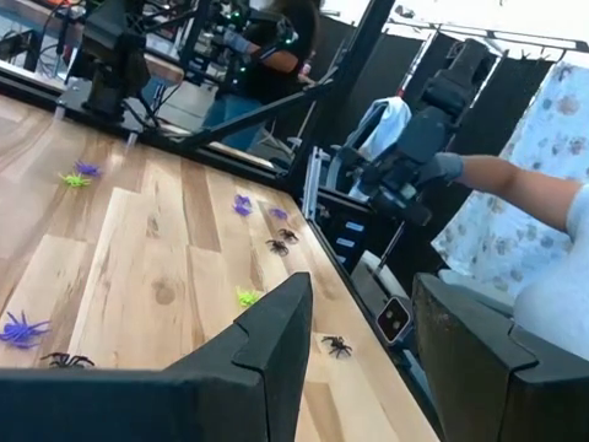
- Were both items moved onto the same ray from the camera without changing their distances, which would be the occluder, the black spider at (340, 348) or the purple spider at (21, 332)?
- the purple spider
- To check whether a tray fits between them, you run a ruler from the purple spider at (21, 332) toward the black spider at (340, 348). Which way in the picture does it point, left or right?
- right
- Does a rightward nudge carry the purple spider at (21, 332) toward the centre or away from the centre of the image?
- toward the centre
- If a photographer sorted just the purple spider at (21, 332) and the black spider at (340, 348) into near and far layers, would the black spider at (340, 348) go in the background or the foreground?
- the background
